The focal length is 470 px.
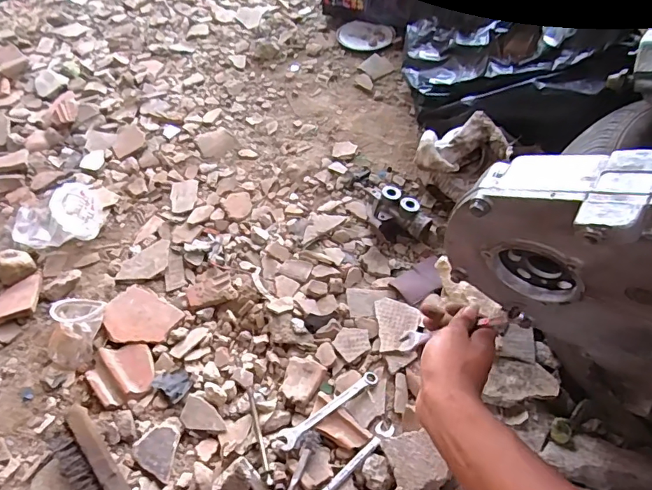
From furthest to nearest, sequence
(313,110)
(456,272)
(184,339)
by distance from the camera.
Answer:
(313,110) → (184,339) → (456,272)

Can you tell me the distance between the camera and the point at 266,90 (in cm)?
104.4

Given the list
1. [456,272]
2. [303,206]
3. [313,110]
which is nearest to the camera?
[456,272]

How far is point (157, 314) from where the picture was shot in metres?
0.70

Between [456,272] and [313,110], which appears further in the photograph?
[313,110]

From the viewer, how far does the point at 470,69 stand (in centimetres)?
82.5

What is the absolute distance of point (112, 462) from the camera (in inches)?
21.89

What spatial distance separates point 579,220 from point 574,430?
0.42 m

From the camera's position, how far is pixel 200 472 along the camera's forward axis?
0.54m

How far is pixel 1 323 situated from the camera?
0.68 m

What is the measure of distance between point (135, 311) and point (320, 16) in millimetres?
903

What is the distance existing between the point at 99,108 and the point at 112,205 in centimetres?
29.2

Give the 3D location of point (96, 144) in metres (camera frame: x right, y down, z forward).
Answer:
(-0.460, -0.202, 0.939)

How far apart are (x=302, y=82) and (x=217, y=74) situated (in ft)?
0.66

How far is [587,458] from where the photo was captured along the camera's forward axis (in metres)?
0.56

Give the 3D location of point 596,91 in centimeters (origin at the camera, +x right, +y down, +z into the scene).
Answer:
(43.2, -24.5, 74.6)

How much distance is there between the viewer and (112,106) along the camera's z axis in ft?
3.30

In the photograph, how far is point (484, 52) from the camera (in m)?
0.81

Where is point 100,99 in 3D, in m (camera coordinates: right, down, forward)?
(-0.494, -0.318, 1.023)

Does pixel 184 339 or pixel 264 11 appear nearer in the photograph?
pixel 184 339

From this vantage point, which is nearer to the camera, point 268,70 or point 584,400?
point 584,400

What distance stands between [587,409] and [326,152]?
1.980 ft

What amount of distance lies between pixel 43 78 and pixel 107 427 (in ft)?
2.82
